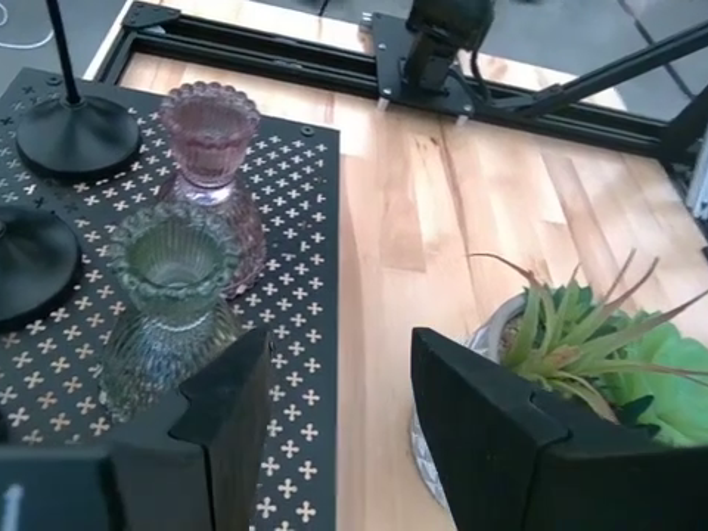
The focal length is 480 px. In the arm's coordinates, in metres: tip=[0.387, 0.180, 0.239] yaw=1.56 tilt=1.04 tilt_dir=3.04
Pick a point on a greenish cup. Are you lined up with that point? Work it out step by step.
Greenish cup: pixel (168, 301)
Spot straight below the gripper: (286, 487)
Offset right in the image ≈ -0.045 m
Offset up in the image ≈ 0.028 m
Image right, in the arm's axes = (cos(yaw), sin(yaw)) = (cos(1.56), sin(1.56)) = (0.011, 1.000)
Image up, in the arm's axes = (-sin(yaw), cos(yaw)) = (-1.000, 0.011)
Move = offset right × image right + offset up × image up = -0.045 × (0.011, 1.000) + 0.028 × (-1.000, 0.011) = (-0.028, -0.045) m
Target = tip + move = (0.387, 0.180) + (-0.028, -0.045) = (0.359, 0.135) m
Distance to move = √((-0.028)² + (-0.045)²) = 0.053 m
Lined up (within 0.02 m)? 0.053 ≥ 0.02, so no
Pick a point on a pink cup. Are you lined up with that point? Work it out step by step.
Pink cup: pixel (211, 168)
Spot straight below the gripper: (286, 487)
Offset right in the image ≈ -0.041 m
Offset up in the image ≈ 0.098 m
Image right, in the arm's axes = (cos(yaw), sin(yaw)) = (cos(1.56), sin(1.56)) = (0.011, 1.000)
Image up, in the arm's axes = (-sin(yaw), cos(yaw)) = (-1.000, 0.011)
Move = offset right × image right + offset up × image up = -0.041 × (0.011, 1.000) + 0.098 × (-1.000, 0.011) = (-0.098, -0.040) m
Target = tip + move = (0.387, 0.180) + (-0.098, -0.040) = (0.289, 0.140) m
Distance to move = √((-0.098)² + (-0.040)²) = 0.106 m
Lined up (within 0.02 m)? 0.106 ≥ 0.02, so no
